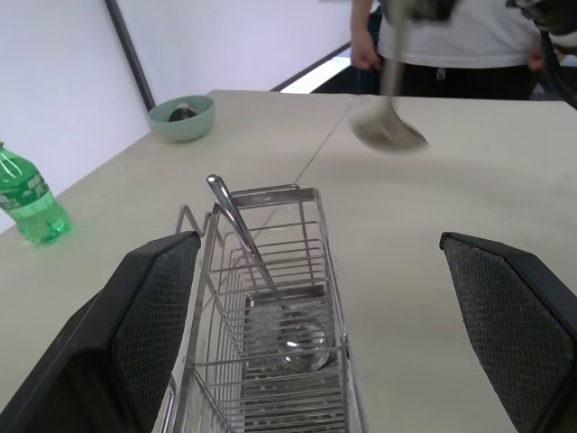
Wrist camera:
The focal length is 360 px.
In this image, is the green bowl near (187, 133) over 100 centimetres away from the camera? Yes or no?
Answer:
no
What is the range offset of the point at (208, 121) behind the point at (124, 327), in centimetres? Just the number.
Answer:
63.2
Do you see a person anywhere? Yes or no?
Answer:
yes
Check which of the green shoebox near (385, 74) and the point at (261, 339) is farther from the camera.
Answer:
no green shoebox in this image
